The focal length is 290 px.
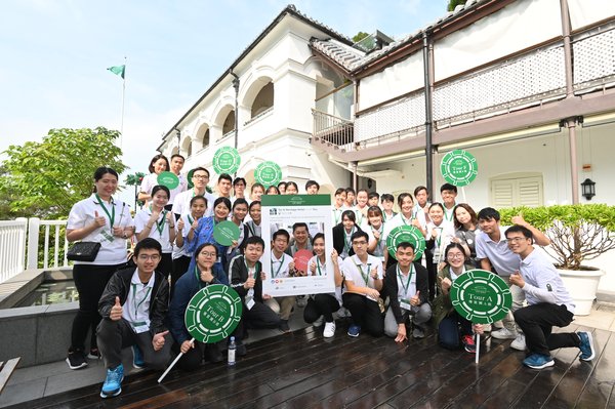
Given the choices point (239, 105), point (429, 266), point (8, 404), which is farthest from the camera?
point (239, 105)

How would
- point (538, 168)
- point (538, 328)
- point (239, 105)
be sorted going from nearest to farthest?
point (538, 328) < point (538, 168) < point (239, 105)

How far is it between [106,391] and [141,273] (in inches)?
38.3

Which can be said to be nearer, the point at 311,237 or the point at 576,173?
the point at 311,237

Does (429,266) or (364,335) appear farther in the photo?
(429,266)

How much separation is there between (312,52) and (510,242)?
10.7m

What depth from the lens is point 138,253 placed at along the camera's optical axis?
2727 millimetres

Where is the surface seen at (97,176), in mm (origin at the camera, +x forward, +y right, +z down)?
(2980, -2141, -283)

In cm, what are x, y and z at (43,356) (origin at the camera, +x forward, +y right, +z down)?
(294, -266, 153)

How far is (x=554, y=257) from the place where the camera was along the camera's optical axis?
17.7ft

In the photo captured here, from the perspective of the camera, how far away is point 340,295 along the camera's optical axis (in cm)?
414

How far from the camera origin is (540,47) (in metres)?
6.81

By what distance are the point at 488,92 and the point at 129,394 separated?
9158 millimetres

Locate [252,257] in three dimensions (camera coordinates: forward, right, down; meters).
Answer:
(3.56, -0.67, 0.65)

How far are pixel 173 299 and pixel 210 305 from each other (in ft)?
1.60

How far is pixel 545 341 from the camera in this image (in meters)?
2.98

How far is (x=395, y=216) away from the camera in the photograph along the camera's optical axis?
15.7 ft

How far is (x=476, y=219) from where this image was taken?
4262 mm

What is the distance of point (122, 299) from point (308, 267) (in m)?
2.00

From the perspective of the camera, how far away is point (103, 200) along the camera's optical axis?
3.04 meters

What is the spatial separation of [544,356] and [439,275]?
1233mm

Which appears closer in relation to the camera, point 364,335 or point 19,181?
point 364,335

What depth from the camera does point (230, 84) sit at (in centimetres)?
1496
